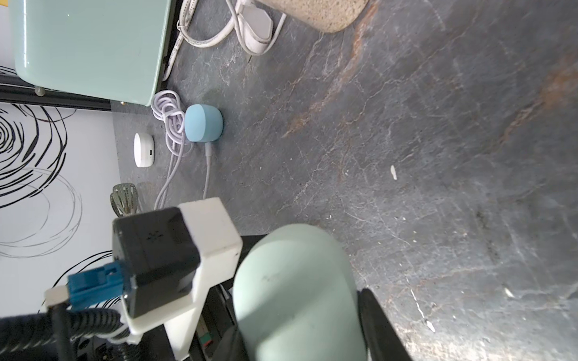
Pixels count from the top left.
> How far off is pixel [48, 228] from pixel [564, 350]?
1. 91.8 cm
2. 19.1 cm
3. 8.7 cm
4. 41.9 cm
1.
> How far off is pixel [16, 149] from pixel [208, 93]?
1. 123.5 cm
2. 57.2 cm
2.
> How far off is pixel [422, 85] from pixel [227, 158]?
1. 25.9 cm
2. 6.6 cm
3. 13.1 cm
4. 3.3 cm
1.
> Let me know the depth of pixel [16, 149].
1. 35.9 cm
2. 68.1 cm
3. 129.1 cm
2.
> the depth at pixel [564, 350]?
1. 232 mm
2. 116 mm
2.
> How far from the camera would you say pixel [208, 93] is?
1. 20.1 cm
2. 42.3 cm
2.
